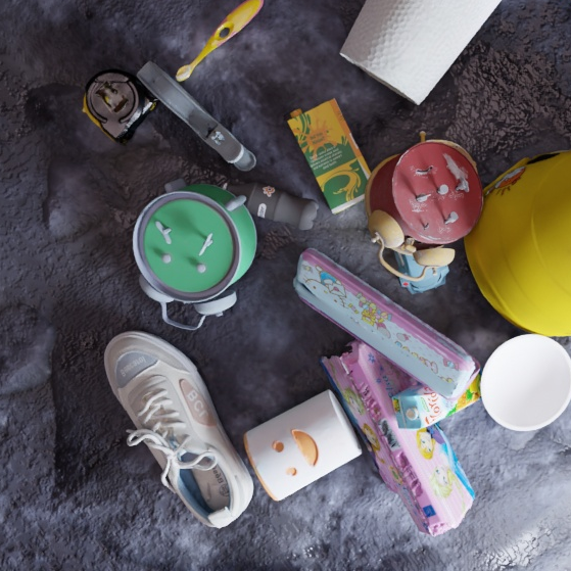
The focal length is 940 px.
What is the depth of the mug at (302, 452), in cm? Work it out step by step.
Edges: (254, 471), (349, 421)
Actual span ≈ 11.8 cm
Apparent span = sqrt((349 - 254)^2 + (471 - 421)^2) = 107 px
Distance from the camera = focal length * actual span / apparent span = 940 * 11.8 / 107 = 103.7 cm
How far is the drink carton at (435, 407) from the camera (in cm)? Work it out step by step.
Edges: (394, 411), (480, 393)
Actual span ≈ 9.6 cm
Apparent span = sqrt((480 - 394)^2 + (411 - 393)^2) = 88 px
Distance from the camera = focal length * actual span / apparent span = 940 * 9.6 / 88 = 102.5 cm
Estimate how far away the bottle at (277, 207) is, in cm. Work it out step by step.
Edges: (224, 187), (317, 215)
Actual span ≈ 11.0 cm
Apparent span = sqrt((317 - 224)^2 + (215 - 187)^2) = 97 px
Distance from the camera = focal length * actual span / apparent span = 940 * 11.0 / 97 = 106.6 cm
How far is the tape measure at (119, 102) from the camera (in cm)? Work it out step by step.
Edges: (92, 77), (139, 125)
Actual span ≈ 7.5 cm
Apparent span = sqrt((139 - 92)^2 + (125 - 77)^2) = 67 px
Distance from the camera = focal length * actual span / apparent span = 940 * 7.5 / 67 = 105.2 cm
